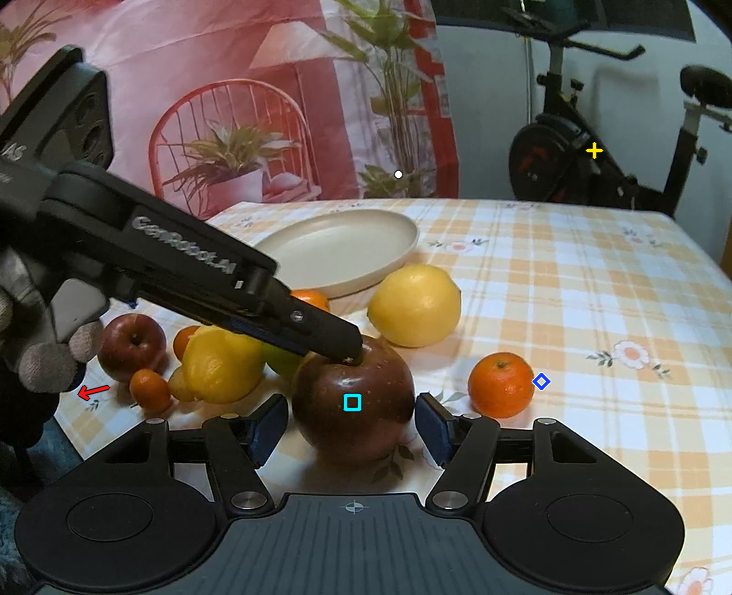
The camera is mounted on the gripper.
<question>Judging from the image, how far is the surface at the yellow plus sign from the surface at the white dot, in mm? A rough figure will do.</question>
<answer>about 737 mm</answer>
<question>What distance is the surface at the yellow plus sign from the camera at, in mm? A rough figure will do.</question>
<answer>about 860 mm</answer>
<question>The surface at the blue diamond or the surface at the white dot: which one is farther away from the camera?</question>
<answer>the surface at the white dot</answer>
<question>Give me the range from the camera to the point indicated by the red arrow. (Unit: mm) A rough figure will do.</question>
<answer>about 270 mm</answer>
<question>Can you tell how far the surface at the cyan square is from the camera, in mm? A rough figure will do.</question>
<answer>about 126 mm</answer>
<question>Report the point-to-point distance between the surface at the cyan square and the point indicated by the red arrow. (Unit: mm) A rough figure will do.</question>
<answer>about 323 mm</answer>
